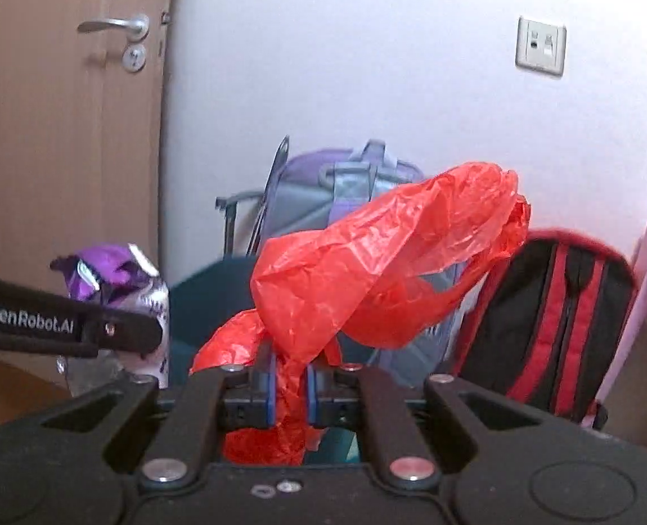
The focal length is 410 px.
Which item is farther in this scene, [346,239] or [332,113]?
[332,113]

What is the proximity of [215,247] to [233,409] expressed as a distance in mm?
839

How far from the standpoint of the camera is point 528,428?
67mm

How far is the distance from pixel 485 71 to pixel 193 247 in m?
0.702

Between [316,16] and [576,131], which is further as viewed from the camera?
[316,16]

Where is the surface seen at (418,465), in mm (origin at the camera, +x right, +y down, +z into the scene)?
(15, 32, 59)

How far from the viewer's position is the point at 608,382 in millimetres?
581

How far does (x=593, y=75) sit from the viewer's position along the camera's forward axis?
21.07 inches

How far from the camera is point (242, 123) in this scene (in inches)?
30.80

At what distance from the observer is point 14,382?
1.025m

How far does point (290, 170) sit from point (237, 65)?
12.24 inches

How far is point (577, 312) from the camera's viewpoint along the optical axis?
1.897 feet

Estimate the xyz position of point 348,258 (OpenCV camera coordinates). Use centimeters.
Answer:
(0.7, -0.1, 12.5)

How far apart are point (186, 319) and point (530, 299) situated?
51.2 cm

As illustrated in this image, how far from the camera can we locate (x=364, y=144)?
0.718m

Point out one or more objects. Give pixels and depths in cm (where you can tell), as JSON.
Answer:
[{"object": "pale wooden door", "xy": [61, 93], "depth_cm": 73.2}, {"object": "red plastic bag", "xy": [383, 273]}, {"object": "white wall", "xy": [355, 36], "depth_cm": 65.7}, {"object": "silver lever handle", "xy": [112, 26], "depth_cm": 62.8}, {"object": "socket plate", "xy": [540, 46], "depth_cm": 55.4}]

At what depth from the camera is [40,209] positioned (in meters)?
0.841

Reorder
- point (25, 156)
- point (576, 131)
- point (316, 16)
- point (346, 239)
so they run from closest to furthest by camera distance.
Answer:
1. point (346, 239)
2. point (576, 131)
3. point (316, 16)
4. point (25, 156)
